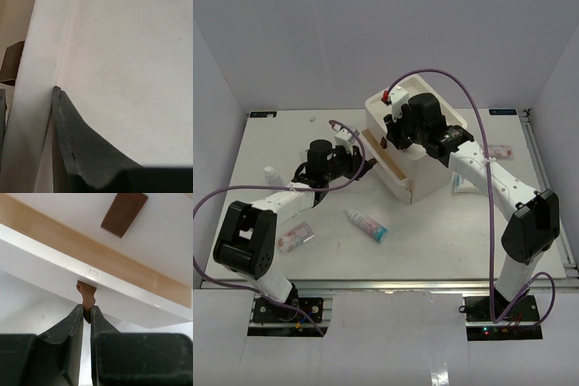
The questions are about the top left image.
Relative to the camera, is the spot at pixel (178,3) nearer than the spot at pixel (10,178)?
Nope.
At what distance from the camera does the spot at pixel (34,117) appear? Tell me briefly.
From where the picture was taken, the spot at pixel (34,117) is about 14cm away.
Q: distance between the spot at pixel (147,80) and the spot at pixel (178,3)? Tell me briefly.
The distance of the spot at pixel (147,80) from the spot at pixel (178,3) is about 4cm.
